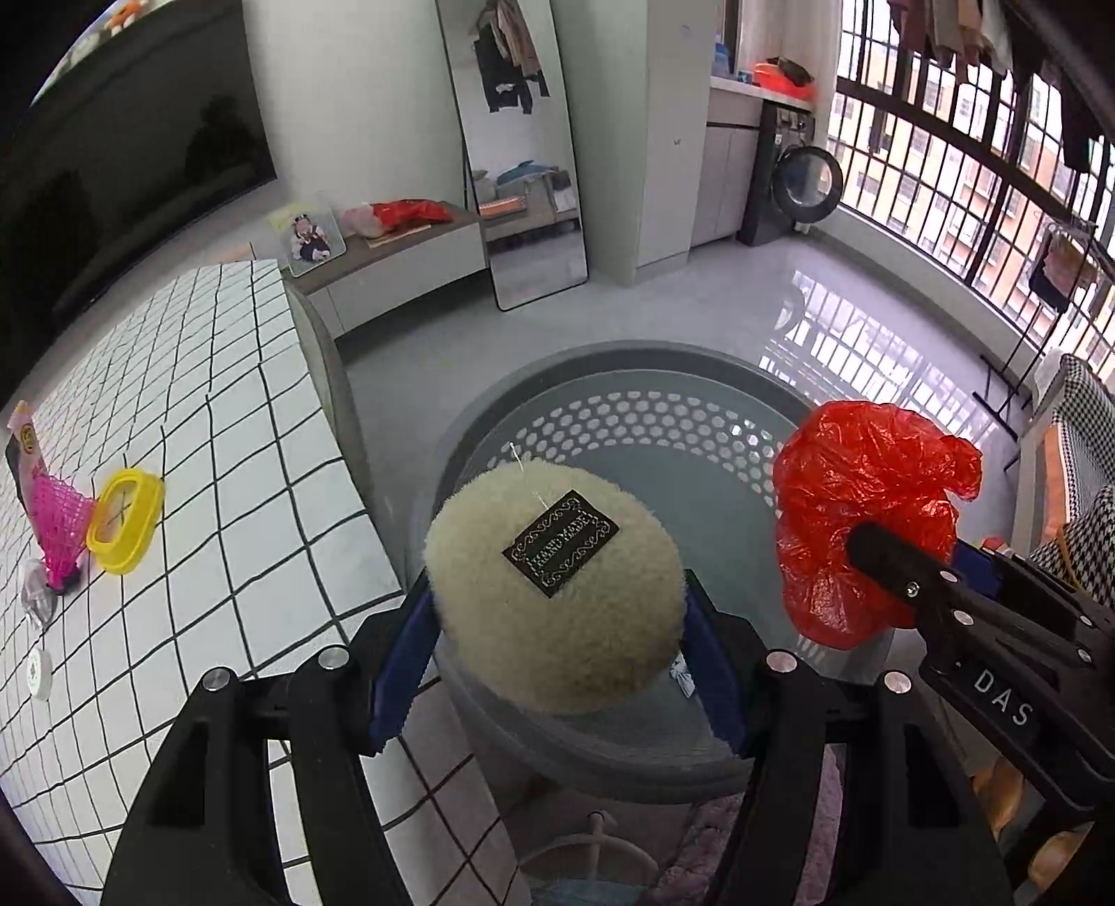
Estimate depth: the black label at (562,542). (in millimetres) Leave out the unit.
100
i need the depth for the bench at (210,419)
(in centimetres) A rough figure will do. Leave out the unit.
21
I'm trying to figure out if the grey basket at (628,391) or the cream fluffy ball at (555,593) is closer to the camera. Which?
cream fluffy ball
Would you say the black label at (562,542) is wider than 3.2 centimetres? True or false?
False.
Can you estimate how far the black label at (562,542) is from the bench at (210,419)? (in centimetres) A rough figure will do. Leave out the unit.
26
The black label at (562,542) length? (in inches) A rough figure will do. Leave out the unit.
1
